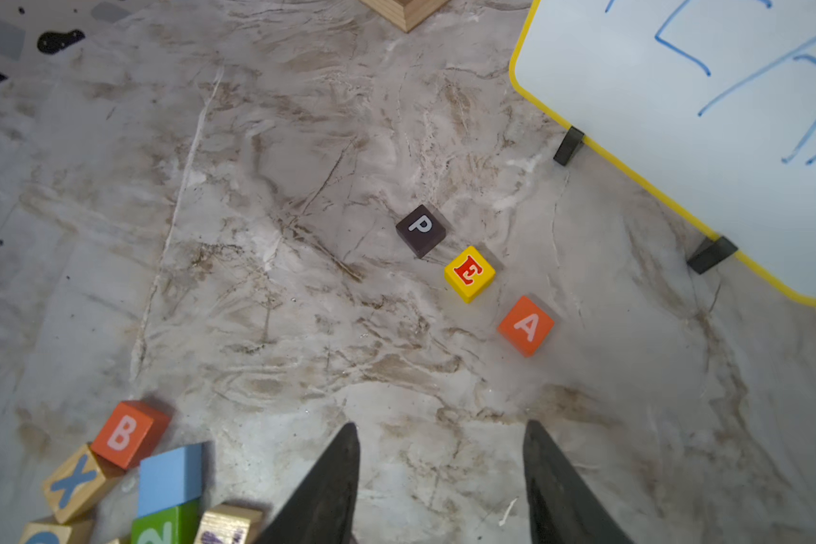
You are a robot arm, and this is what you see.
Q: Is the shortest distance from the black block at (421, 230) to the gripper's pointing ray at most 4.3 centimetres? Yes or no?
A: yes
Q: To line up with the yellow block at (469, 272), should the gripper slide right or left?
A: right
Q: If we drive the gripper forward 14 centimetres, do the fingertips go past the point where they'd be even with the black block at (421, 230)? Yes or no?
A: no
